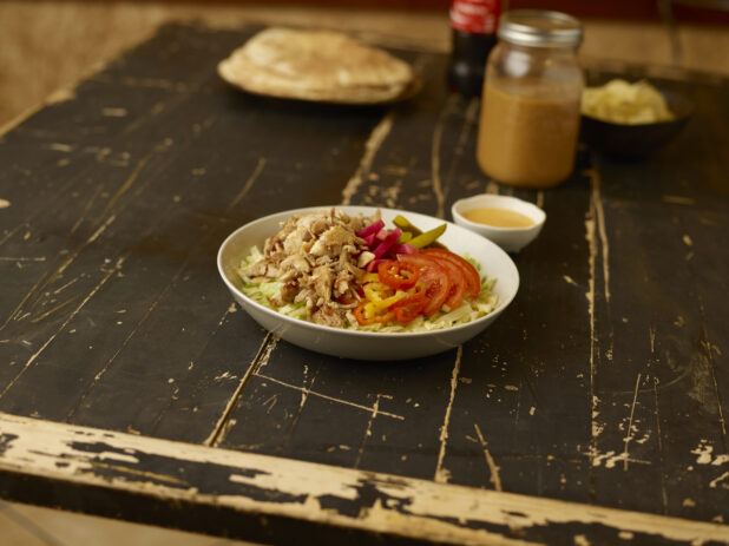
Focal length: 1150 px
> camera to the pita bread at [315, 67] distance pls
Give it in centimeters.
129.3 cm
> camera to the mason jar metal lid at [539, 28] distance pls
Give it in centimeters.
109.7 cm
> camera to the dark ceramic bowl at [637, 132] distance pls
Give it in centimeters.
119.6 cm
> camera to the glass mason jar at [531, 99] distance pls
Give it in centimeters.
111.9 cm
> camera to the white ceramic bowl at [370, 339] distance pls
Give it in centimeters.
84.8 cm
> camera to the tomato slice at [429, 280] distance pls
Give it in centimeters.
89.2 cm
